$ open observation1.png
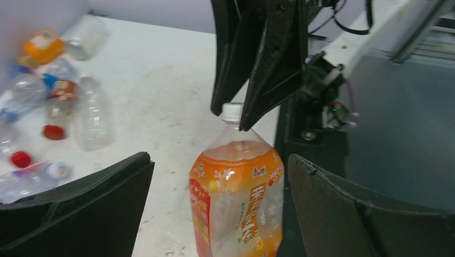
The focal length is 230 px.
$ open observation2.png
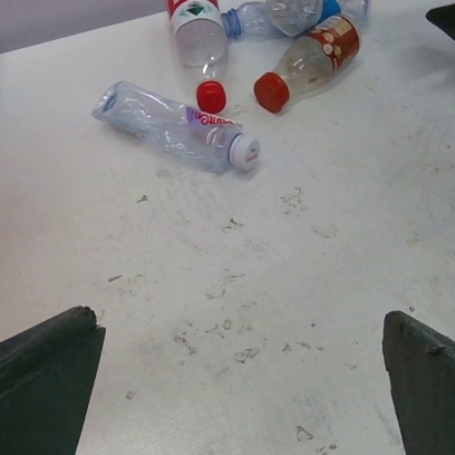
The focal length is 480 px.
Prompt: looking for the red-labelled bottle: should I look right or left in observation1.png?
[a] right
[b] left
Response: b

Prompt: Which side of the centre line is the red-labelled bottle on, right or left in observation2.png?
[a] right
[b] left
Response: a

